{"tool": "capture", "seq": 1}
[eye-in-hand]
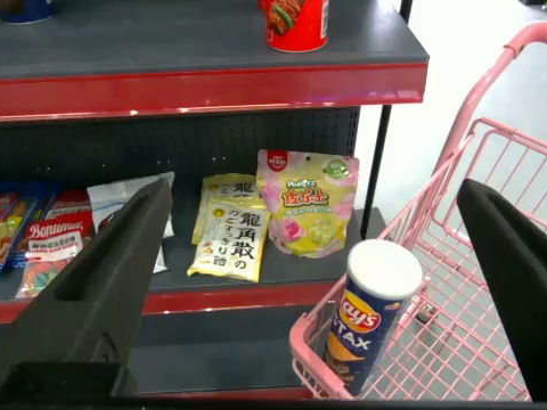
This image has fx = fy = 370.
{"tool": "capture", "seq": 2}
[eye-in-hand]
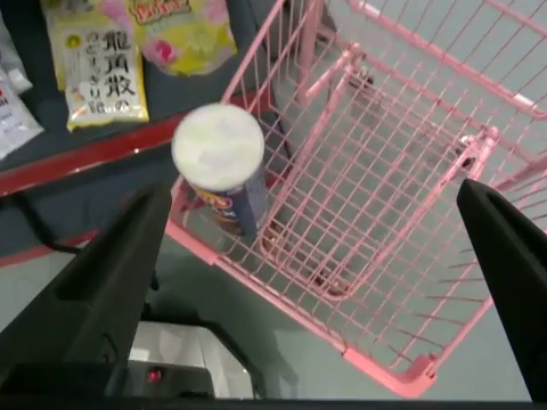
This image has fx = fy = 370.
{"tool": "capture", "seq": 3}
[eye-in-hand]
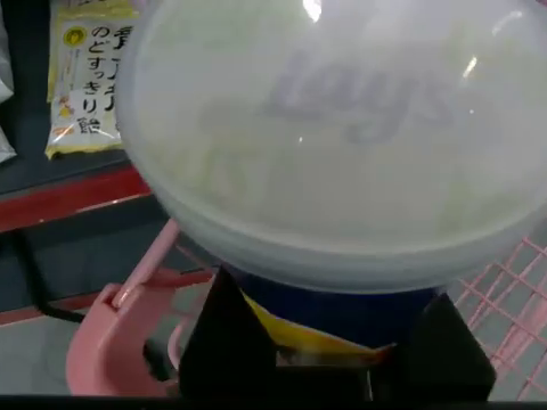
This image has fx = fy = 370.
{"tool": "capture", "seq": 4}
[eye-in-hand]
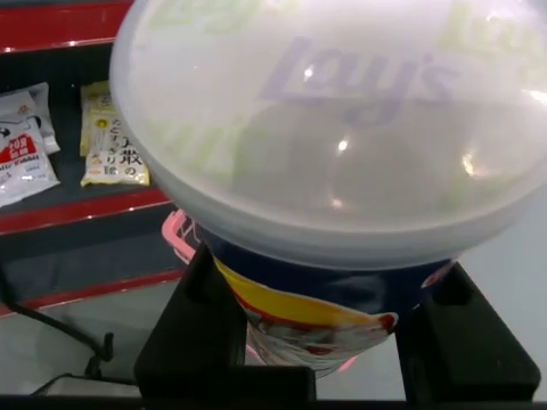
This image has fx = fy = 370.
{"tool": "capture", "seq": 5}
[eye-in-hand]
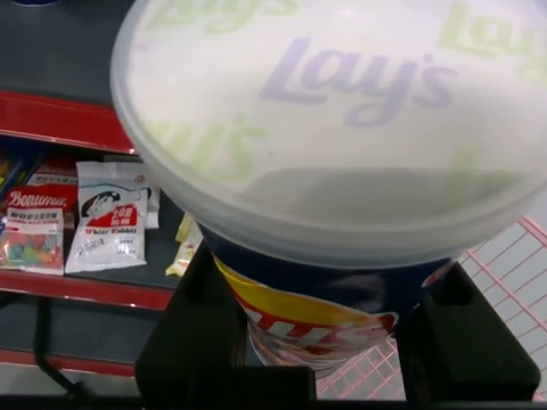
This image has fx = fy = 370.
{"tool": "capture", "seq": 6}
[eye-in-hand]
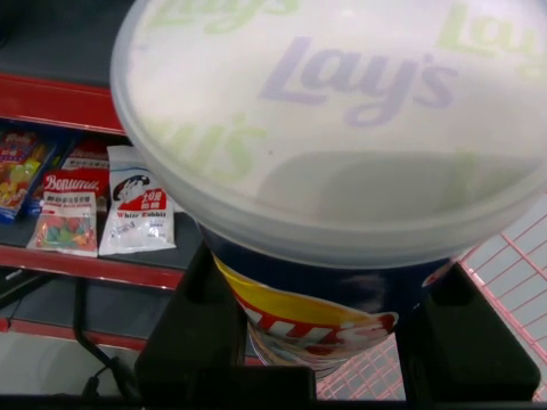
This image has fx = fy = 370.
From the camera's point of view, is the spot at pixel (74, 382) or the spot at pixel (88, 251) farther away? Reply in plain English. The spot at pixel (74, 382) sits farther back.
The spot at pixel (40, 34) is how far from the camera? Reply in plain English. It's roughly 36.8 centimetres from the lens.
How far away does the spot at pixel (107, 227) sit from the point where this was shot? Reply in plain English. It's roughly 70.4 centimetres from the lens.
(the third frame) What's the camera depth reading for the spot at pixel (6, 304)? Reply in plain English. About 84.6 centimetres.
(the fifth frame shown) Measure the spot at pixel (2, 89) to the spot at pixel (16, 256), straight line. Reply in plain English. Around 44.5 centimetres, point to point.
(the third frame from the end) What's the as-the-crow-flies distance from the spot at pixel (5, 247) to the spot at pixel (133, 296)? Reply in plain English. ~39.2 centimetres
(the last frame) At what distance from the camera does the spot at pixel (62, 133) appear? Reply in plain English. That's 80.7 centimetres.
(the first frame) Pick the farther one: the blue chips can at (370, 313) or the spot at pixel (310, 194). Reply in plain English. The spot at pixel (310, 194) is deeper.
